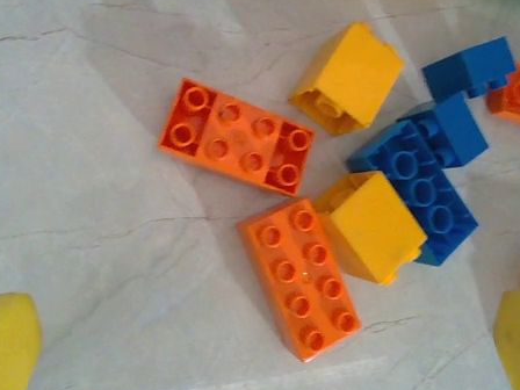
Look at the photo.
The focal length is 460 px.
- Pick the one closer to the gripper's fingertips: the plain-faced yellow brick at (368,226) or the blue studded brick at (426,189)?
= plain-faced yellow brick
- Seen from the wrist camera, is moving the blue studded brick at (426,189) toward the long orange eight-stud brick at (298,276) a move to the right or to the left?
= left
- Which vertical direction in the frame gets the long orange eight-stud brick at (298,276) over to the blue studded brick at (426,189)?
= up
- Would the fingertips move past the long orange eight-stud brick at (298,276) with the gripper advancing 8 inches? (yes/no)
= yes
